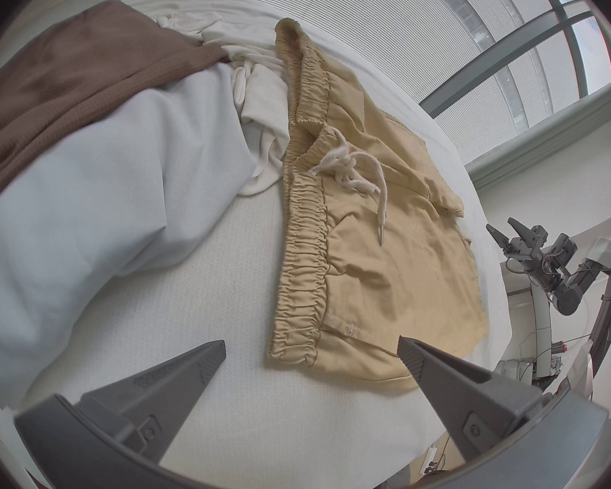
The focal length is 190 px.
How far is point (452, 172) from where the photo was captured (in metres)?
0.537

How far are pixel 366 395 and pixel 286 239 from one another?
14.0 centimetres

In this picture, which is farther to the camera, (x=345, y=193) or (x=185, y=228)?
(x=345, y=193)

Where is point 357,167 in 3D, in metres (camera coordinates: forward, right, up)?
(0.176, 0.052, 0.078)

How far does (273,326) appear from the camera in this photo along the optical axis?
0.352 ft

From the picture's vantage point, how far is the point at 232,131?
11.3 centimetres

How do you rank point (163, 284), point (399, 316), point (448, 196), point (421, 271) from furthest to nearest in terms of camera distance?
point (448, 196), point (421, 271), point (399, 316), point (163, 284)

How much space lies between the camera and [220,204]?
0.110 m

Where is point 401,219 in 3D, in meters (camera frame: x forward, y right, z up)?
(0.223, 0.124, 0.032)

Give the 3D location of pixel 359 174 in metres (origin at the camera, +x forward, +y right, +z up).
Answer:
(0.180, 0.056, 0.073)

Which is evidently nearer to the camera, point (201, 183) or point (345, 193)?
point (201, 183)

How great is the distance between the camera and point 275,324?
0.100 m

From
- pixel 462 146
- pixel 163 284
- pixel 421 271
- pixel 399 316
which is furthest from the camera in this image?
pixel 462 146

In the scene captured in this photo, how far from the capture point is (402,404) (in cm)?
13.1

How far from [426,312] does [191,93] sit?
0.314 metres

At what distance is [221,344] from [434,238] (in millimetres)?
297

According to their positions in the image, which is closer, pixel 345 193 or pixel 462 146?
pixel 345 193

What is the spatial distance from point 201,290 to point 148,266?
0.105 ft

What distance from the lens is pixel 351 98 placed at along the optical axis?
152 mm

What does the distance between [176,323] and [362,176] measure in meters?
0.200

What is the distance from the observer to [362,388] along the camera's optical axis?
4.70 inches

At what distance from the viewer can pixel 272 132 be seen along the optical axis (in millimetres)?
130

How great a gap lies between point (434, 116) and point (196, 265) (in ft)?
5.299
